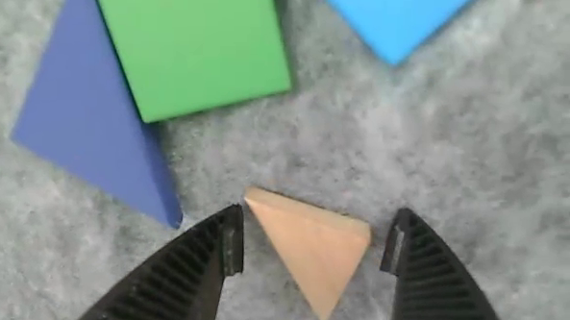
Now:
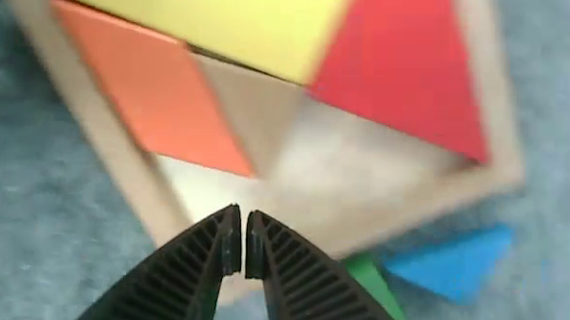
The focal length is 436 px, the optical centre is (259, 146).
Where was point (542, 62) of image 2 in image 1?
out of view
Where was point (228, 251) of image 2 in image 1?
on the gripper
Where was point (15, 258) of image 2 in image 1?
out of view
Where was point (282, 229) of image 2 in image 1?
on the gripper
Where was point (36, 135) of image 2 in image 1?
out of view
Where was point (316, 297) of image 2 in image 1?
on the gripper
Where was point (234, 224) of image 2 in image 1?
on the gripper
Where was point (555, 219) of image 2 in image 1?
out of view
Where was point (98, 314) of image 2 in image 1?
on the gripper
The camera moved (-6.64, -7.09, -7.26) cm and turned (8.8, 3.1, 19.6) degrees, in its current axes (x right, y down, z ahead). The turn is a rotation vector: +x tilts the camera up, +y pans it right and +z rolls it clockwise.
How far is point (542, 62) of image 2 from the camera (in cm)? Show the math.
In image 1: out of view, so can't triangulate
Depth by eye ≈ 14.9 cm
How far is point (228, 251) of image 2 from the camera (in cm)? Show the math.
In image 1: it moves with the camera, so can't triangulate
Depth by eye ≈ 11.1 cm
